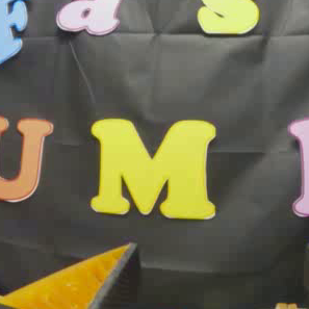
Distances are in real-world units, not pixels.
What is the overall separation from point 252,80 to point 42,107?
0.644 meters

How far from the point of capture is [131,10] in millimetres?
980

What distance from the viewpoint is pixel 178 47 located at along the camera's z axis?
0.922 m

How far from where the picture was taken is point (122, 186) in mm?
922

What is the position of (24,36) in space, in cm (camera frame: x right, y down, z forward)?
(-49.2, -45.0, 107.6)

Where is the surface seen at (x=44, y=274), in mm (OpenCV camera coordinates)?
(-359, 435, 939)

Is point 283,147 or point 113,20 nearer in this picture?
point 283,147

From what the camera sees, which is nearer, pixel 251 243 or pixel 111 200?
pixel 251 243

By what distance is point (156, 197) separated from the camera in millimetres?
893

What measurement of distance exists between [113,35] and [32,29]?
0.344 metres

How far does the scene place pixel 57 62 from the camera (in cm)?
102.1

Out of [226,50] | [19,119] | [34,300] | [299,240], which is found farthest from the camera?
[19,119]

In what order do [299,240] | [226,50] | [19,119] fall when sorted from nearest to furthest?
[299,240]
[226,50]
[19,119]

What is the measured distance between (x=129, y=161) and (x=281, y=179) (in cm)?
40.6

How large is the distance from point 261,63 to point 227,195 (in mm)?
423

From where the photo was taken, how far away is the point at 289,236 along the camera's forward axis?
790 mm

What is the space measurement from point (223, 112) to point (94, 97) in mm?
381

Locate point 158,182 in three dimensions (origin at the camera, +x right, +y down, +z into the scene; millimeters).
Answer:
(9, 86, 896)

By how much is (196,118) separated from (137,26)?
38.7 centimetres

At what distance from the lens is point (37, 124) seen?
1.003 m

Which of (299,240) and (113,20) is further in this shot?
(113,20)

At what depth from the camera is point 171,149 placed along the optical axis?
0.897 metres

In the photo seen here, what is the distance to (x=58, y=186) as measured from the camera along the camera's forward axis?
963 millimetres
